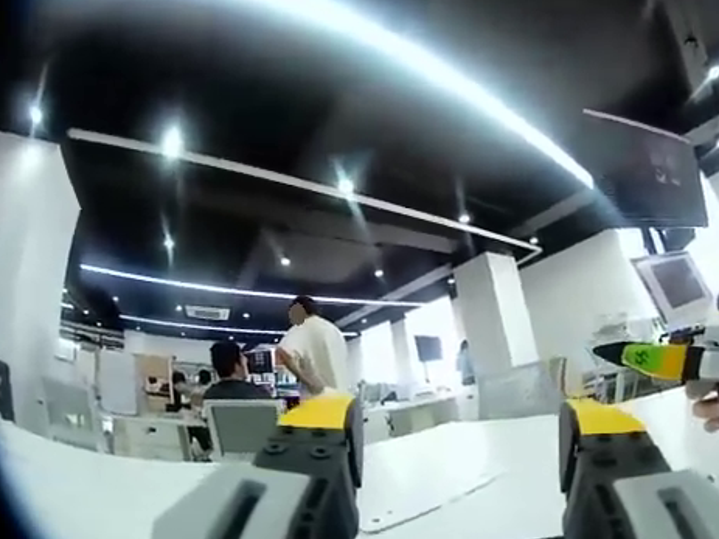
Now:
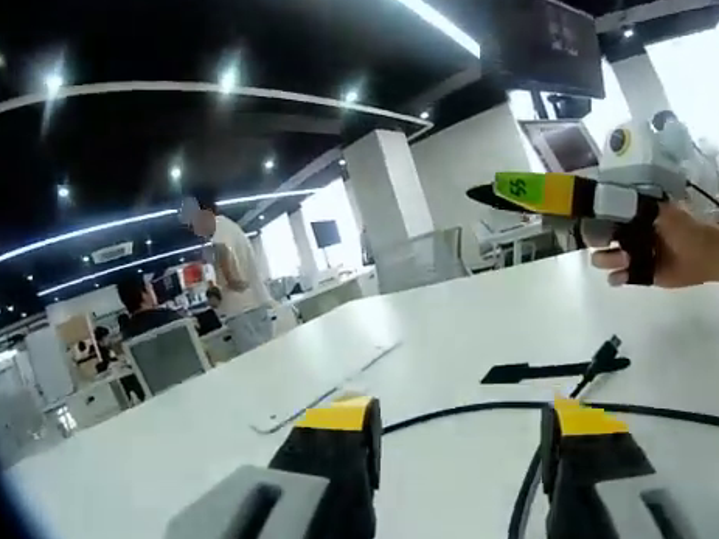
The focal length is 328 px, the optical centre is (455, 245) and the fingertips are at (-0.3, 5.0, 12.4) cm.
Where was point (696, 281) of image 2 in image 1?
out of view
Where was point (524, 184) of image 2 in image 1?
[647, 355]
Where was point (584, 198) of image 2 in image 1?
[693, 363]
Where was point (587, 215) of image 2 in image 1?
[694, 378]
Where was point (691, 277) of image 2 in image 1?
out of view
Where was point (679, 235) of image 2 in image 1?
out of view
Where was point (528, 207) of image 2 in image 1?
[648, 373]
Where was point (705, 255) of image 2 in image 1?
out of view
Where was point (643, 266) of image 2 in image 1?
out of view
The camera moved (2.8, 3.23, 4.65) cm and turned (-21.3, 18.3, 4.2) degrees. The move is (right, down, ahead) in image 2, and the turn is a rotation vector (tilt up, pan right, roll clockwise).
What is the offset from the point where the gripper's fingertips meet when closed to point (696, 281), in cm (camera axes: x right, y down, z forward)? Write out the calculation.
Same point in image 1: out of view, so can't triangulate
Depth by eye ≈ 23.6 cm
Right of the camera ≈ 21.7 cm
Down from the camera ≈ 3.3 cm
From the fingertips = (right, down, depth) - fingertips = (21.7, 3.3, 23.6) - (-0.3, 5.0, 12.4) = (22.0, -1.7, 11.2) cm
Between the fingers? no
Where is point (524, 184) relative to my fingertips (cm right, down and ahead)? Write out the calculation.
Same point in image 1: (647, 355)
Lens distortion: too large to triangulate
Depth by eye ≈ 20.8 cm
Right of the camera ≈ 4.5 cm
Down from the camera ≈ -4.0 cm
From the fingertips = (right, down, depth) - fingertips = (4.5, -4.0, 20.8) - (-0.3, 5.0, 12.4) = (4.8, -9.0, 8.4) cm
Between the fingers? no
